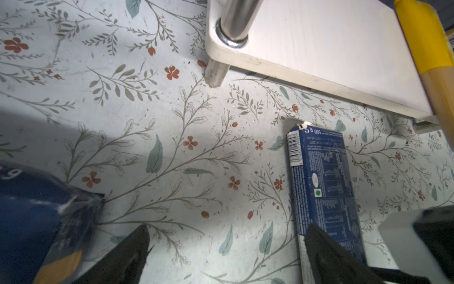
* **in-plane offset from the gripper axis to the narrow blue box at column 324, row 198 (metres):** 0.104 right, 0.039 down
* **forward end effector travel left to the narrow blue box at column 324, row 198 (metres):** 0.063
